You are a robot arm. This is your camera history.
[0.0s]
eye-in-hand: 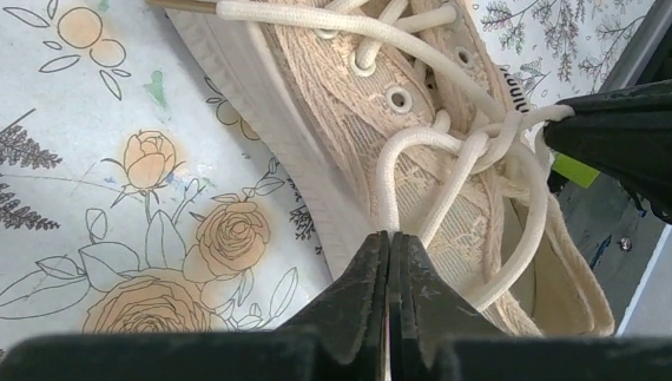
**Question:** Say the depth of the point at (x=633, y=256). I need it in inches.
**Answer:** 13.2 inches

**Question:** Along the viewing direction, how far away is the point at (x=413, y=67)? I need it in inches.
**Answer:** 6.2 inches

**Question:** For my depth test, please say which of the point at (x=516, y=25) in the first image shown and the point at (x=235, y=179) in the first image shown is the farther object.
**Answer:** the point at (x=516, y=25) in the first image shown

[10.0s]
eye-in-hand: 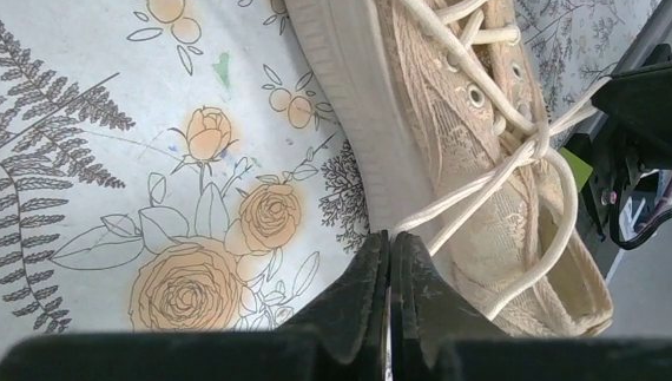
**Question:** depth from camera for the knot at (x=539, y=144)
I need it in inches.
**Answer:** 7.4 inches

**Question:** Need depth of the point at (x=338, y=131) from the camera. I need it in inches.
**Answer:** 8.6 inches

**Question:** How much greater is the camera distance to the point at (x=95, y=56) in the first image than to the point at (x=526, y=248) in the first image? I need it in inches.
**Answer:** 0.9 inches

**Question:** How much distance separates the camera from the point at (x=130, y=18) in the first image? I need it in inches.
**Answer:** 6.7 inches

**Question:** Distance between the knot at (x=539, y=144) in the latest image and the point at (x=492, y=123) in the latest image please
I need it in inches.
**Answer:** 0.9 inches

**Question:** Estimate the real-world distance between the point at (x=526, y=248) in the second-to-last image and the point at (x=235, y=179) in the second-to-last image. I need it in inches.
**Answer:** 4.2 inches

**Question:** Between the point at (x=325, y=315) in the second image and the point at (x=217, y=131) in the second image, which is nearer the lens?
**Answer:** the point at (x=325, y=315) in the second image

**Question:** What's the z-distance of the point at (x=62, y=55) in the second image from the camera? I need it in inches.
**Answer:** 6.1 inches

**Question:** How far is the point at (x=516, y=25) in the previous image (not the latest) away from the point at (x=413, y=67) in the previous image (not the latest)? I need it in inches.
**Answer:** 5.7 inches

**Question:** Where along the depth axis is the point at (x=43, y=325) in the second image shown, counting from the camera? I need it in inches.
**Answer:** 6.3 inches

